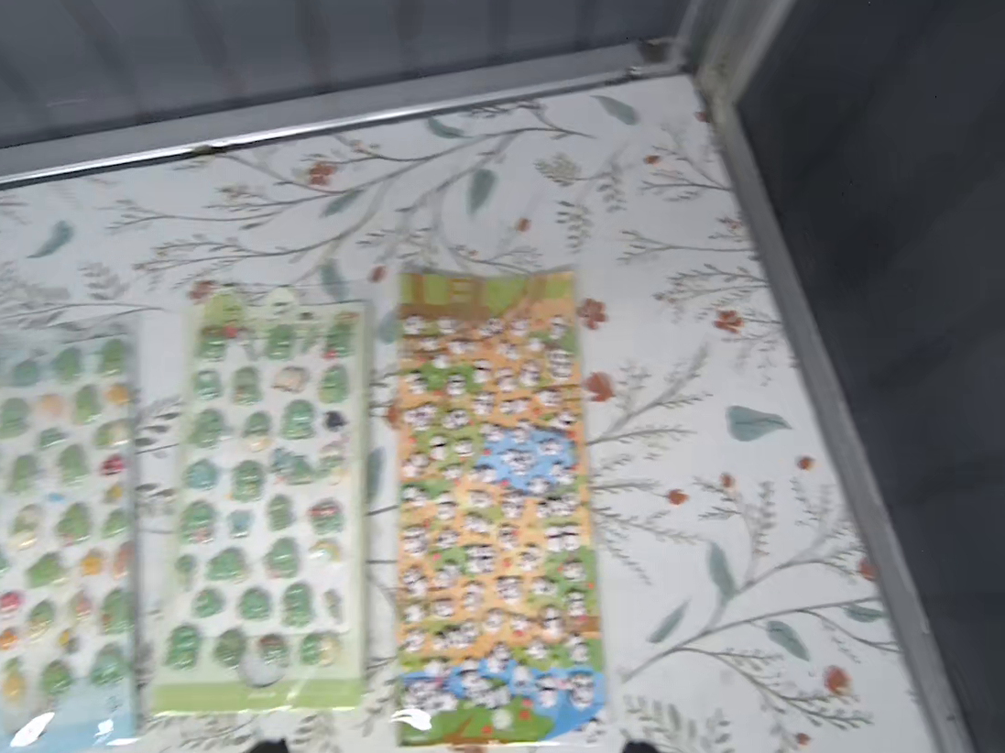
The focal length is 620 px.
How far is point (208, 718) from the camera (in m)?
0.283
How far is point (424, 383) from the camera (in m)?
0.322
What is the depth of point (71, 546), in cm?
30.1
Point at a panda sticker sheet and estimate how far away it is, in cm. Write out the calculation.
Position in the image: (496, 569)
Edges: (399, 509), (588, 508)
Span in pixels = √((588 − 399)² + (509 − 508)²) = 189 px
Physical span ≈ 9.5 cm
Depth = focal length × physical span ÷ span in pixels = 620 × 9.5 ÷ 189 = 31.2 cm
